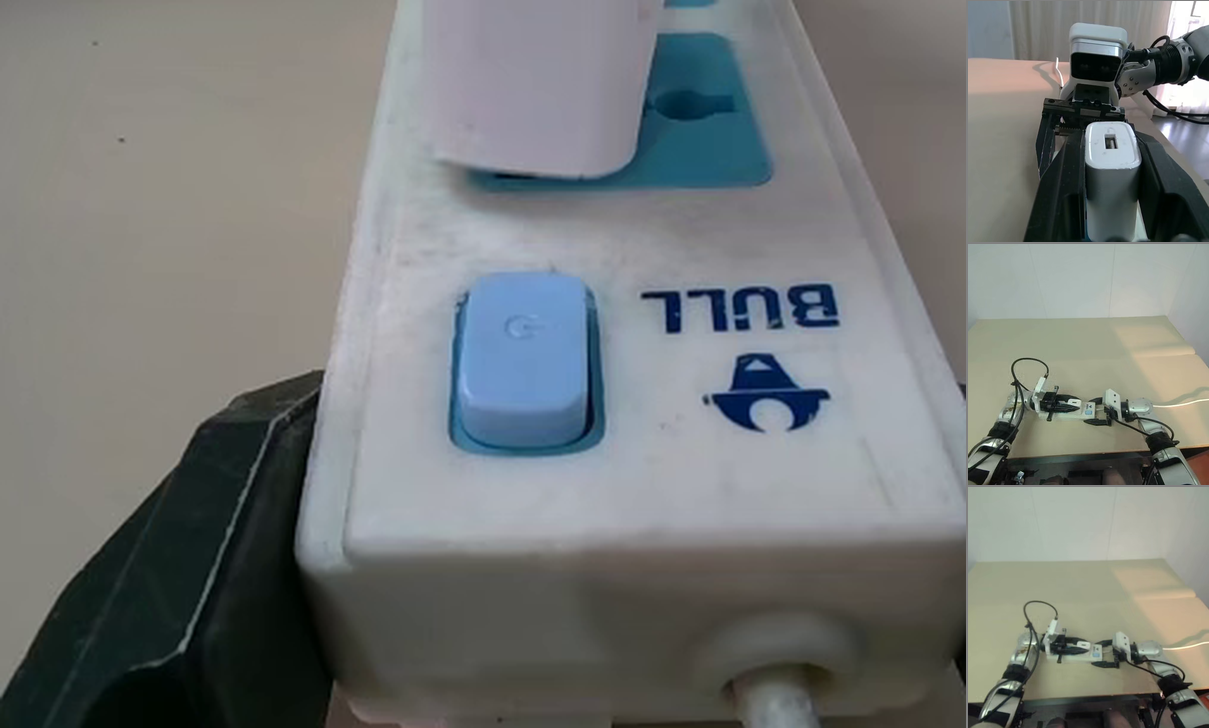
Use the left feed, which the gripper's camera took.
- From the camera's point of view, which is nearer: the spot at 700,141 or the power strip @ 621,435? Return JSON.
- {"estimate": "power strip @ 621,435"}
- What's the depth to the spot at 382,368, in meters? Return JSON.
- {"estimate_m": 0.08}
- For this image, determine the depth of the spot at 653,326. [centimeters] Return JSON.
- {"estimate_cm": 8}
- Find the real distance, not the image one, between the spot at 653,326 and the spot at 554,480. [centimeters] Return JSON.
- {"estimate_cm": 2}
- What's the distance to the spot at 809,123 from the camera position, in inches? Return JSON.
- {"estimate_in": 4}
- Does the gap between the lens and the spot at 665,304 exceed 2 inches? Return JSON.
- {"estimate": true}
